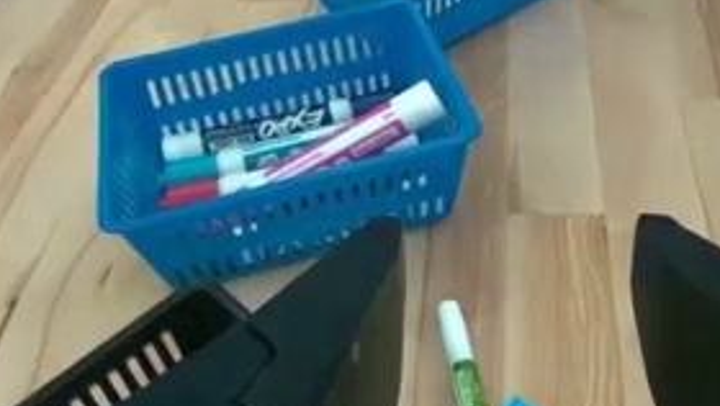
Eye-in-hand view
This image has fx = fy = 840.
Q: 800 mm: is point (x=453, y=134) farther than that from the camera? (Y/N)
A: N
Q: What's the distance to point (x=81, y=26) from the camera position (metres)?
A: The depth is 0.540 m.
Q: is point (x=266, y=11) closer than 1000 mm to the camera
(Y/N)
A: Y
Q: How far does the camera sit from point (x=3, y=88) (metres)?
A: It's 0.500 m away.
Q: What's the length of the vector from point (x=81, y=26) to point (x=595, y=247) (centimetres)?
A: About 35.9 cm apart.
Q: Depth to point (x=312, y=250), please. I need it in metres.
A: Somewhere near 0.369 m.
